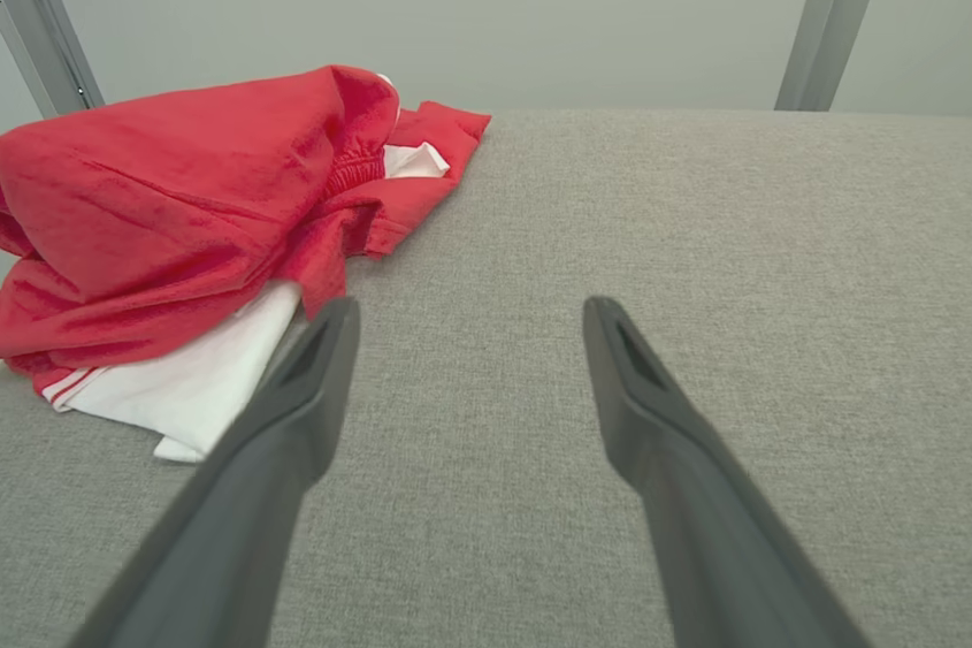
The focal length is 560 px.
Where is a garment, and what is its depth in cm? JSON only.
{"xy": [163, 199], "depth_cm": 23.6}
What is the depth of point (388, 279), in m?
0.298
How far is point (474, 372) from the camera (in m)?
0.248
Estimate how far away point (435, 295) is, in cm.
28.5
